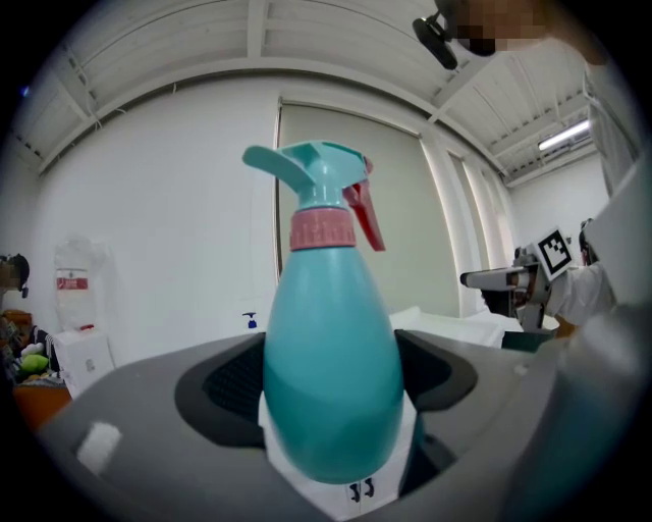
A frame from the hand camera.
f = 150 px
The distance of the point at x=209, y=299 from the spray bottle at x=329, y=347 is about 27 inches.
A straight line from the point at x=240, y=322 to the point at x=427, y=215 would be 59 inches long.
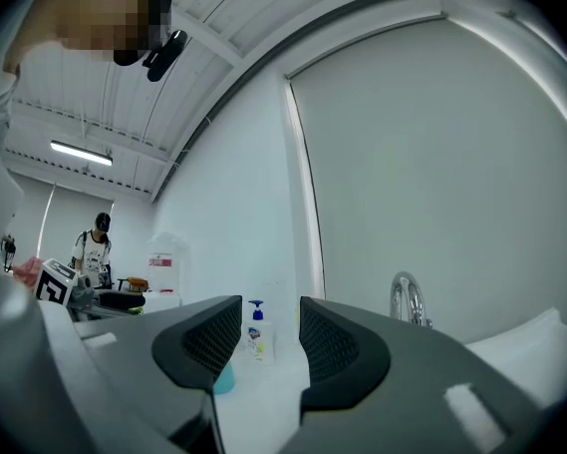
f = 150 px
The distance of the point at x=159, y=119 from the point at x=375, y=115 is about 94 inches.
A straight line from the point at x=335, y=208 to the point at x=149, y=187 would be 164 inches long.
